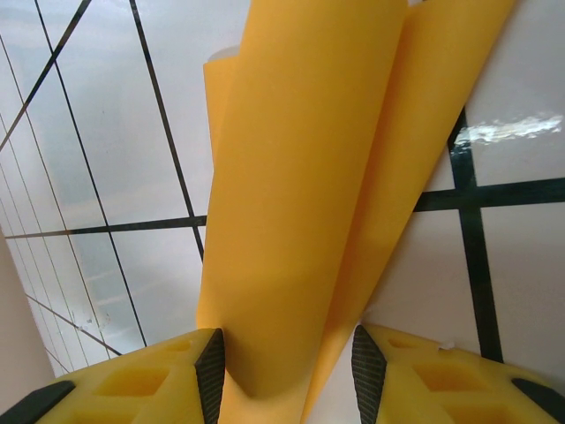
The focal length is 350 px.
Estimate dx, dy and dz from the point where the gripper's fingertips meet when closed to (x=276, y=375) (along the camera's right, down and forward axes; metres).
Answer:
(-0.004, 0.009, 0.001)

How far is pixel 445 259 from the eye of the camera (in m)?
0.071

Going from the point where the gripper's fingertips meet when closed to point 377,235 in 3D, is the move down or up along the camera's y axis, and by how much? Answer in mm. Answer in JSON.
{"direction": "up", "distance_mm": 30}

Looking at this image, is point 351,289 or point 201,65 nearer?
point 351,289

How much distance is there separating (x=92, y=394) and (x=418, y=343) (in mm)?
66

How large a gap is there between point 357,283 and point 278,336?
24mm

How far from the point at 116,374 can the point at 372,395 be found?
2.22 inches

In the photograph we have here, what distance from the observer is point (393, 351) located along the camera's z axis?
0.073m

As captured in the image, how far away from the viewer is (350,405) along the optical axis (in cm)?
10.3

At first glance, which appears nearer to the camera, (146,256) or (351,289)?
(351,289)

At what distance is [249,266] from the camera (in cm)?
8.6

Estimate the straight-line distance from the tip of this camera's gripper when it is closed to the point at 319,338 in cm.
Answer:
0.8

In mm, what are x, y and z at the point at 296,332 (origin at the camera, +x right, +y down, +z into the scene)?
(3, 29, 87)

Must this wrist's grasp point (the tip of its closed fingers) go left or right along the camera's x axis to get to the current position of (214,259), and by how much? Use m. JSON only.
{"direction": "left", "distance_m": 0.021}

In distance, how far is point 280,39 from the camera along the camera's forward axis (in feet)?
0.217

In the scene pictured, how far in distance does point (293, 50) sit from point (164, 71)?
0.075m

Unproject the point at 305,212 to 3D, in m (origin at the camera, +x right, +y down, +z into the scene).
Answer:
(0.005, -0.001, 0.074)

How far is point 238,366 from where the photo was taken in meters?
0.097

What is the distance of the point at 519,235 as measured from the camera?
0.200ft

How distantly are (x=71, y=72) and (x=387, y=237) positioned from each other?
0.189 m

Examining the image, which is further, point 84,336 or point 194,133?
point 84,336

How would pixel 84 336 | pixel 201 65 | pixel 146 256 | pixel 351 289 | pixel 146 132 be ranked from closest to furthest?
pixel 351 289, pixel 201 65, pixel 146 132, pixel 146 256, pixel 84 336

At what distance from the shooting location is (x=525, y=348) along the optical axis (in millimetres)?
65

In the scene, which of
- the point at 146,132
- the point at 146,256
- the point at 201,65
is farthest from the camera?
the point at 146,256

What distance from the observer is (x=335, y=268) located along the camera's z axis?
0.080 m

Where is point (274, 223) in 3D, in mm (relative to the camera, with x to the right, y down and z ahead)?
(-2, 2, 78)
